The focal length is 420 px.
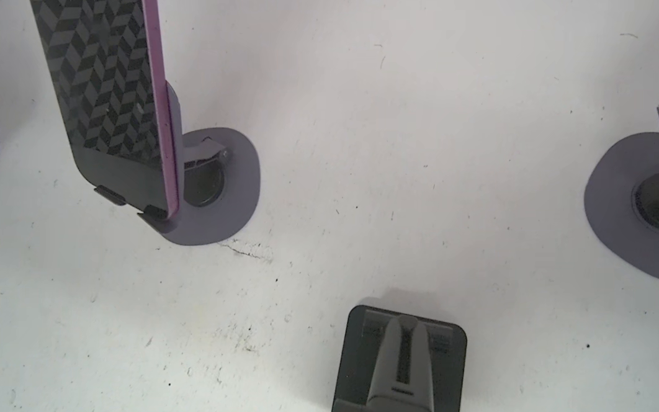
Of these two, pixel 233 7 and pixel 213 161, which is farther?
pixel 233 7

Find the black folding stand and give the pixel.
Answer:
(399, 367)

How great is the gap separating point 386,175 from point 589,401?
16.6 cm

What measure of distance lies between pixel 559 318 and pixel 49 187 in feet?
1.182

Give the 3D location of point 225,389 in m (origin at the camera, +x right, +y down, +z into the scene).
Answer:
(-0.064, 0.108, 0.251)

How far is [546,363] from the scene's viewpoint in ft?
0.773

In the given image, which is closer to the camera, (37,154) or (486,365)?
(486,365)

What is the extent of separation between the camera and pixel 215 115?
0.310 meters

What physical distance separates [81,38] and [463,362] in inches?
9.68

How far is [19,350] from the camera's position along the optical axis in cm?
27.4

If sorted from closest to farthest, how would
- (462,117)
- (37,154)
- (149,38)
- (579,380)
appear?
(149,38) → (579,380) → (462,117) → (37,154)

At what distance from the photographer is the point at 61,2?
17.9 centimetres

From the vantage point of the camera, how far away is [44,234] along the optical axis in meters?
0.298

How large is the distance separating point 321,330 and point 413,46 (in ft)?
0.654

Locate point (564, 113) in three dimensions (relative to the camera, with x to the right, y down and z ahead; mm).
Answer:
(153, -56, 278)

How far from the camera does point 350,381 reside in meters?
0.236

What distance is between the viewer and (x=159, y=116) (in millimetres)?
192

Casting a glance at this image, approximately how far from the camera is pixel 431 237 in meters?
0.264
